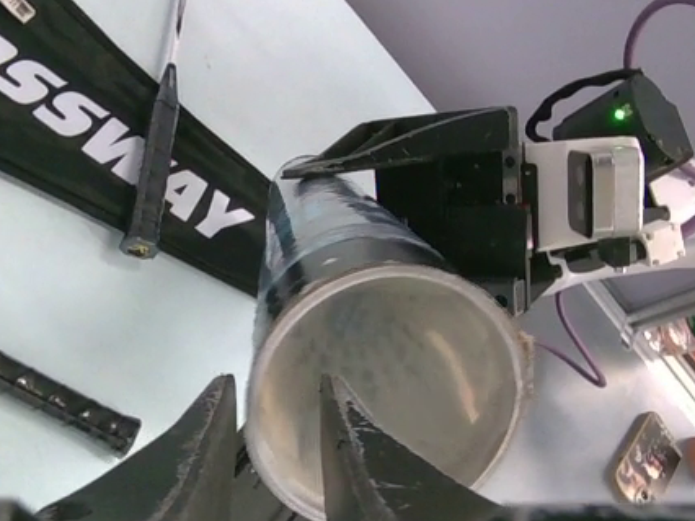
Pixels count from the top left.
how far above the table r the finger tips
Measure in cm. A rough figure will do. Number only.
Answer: 34
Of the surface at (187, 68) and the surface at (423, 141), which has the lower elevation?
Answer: surface at (187, 68)
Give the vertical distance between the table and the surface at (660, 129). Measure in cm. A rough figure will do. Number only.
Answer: 32
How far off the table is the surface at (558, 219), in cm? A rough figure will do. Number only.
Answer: 29
